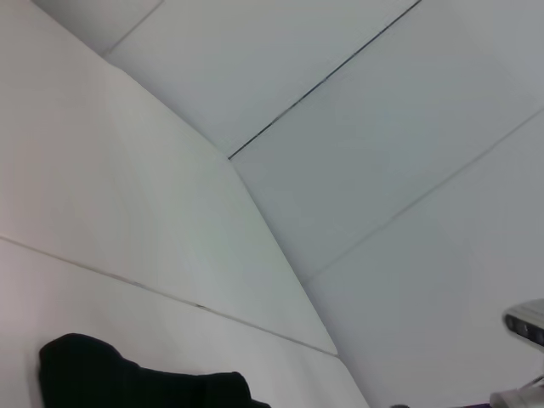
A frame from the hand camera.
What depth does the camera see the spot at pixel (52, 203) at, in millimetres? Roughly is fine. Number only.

491

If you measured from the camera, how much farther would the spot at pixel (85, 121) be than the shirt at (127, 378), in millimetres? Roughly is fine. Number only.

286

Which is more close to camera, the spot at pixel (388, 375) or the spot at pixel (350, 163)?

spot at pixel (388, 375)

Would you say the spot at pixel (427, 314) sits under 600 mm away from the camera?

No.

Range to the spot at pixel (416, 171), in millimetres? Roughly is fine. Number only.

1026

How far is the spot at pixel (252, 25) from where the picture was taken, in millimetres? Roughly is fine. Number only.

1041

